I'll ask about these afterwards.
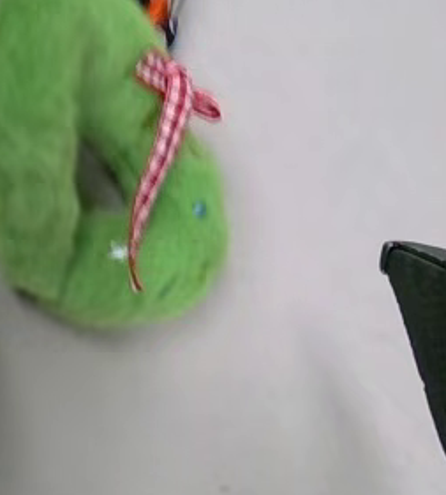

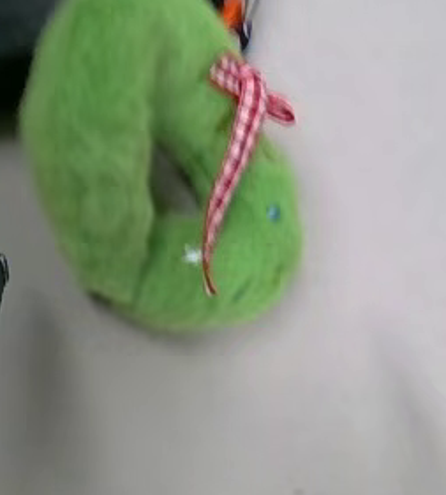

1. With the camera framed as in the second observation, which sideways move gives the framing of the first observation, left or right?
right
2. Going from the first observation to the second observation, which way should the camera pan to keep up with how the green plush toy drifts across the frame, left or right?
right
